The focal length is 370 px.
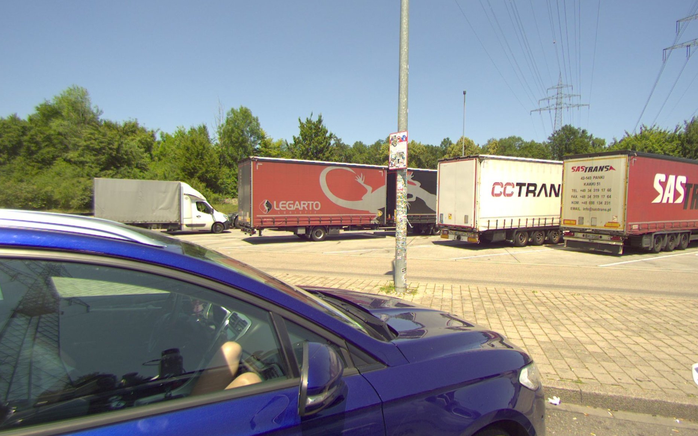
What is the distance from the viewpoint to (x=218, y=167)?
38.9 meters

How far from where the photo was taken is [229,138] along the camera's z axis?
42.1 m

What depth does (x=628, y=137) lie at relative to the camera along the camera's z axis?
36.8 m

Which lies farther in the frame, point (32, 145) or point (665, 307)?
point (32, 145)

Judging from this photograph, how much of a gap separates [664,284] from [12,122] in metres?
54.3

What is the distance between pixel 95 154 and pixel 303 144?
20733 millimetres

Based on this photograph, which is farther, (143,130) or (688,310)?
(143,130)

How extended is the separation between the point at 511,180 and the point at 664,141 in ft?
102

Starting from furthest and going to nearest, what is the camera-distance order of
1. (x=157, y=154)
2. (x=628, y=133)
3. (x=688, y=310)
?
(x=157, y=154), (x=628, y=133), (x=688, y=310)

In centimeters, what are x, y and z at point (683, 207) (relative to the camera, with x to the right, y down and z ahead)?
(1549, -46, 1689)

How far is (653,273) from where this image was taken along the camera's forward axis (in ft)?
32.6

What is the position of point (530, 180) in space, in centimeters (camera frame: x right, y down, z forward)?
(868, -173, 1756)

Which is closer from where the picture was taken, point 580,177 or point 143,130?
point 580,177

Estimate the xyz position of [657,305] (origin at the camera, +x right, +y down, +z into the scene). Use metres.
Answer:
(4.84, 1.32, 5.72)

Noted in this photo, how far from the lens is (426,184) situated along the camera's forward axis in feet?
75.0

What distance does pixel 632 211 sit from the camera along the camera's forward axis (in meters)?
14.6

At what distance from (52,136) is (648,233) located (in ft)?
179

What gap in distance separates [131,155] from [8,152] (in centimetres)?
1142

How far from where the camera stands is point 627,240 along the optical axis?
50.5 feet

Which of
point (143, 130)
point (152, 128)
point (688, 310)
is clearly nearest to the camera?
point (688, 310)

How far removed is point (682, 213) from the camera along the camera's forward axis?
16.9 m

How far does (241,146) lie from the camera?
134ft

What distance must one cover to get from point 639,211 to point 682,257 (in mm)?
2260
